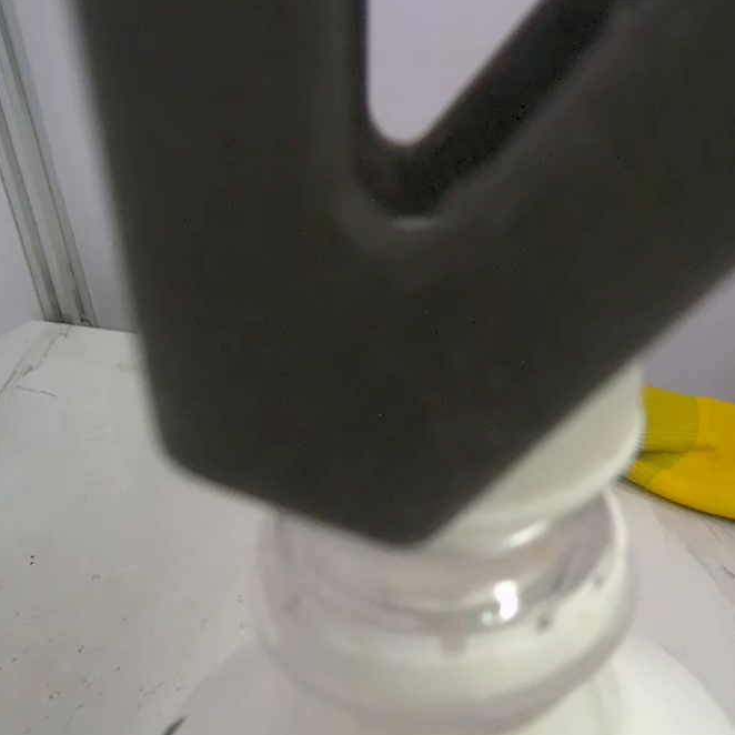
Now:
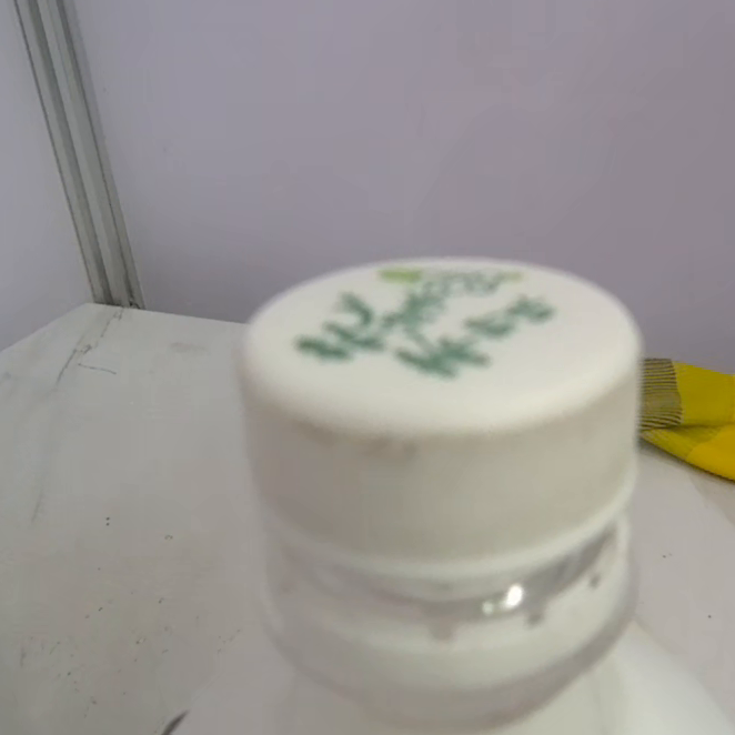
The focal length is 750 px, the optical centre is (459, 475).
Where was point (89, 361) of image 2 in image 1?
[28, 383]
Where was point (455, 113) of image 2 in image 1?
[411, 125]
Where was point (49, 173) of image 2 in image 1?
out of view
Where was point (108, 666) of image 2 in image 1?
[16, 725]
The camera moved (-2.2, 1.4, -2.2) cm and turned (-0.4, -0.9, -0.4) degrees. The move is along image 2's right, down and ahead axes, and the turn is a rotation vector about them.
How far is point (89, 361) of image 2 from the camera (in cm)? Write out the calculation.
Same point in image 1: (28, 383)
Lens distortion: small, but non-square pixels can throw off triangulation
Depth by eye ≈ 57.9 cm
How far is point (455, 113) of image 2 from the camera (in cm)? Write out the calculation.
Same point in image 1: (411, 125)
Lens distortion: small, but non-square pixels can throw off triangulation
Depth by eye ≈ 57.2 cm
